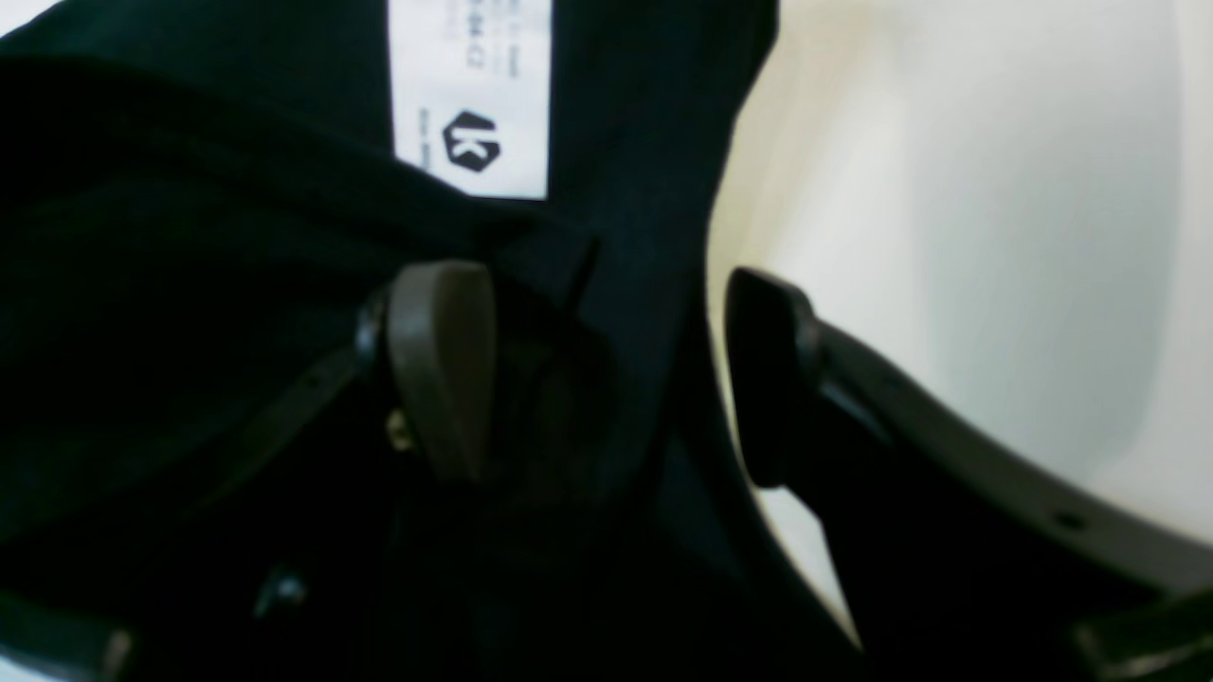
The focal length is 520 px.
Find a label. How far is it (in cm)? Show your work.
Position in the image: (470, 105)
Opposite edges: (391, 99), (550, 99)
Span in the image = 550 − 391 = 159 px
Real span ≈ 3.3 cm
Distance from the camera = focal length × real span / span in the image = 520 × 3.3 / 159 = 10.8 cm
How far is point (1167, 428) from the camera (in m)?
0.14
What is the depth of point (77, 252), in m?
0.10
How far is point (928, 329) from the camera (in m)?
0.13
